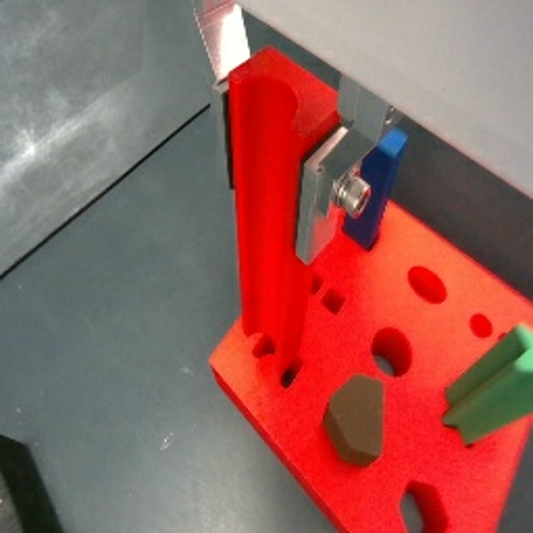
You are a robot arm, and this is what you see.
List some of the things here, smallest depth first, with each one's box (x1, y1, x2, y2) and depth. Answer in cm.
green plastic peg: [443, 325, 533, 443]; 20.5 cm
brown hexagonal peg: [323, 375, 385, 466]; 22.0 cm
red board with holes: [210, 204, 533, 533]; 30.5 cm

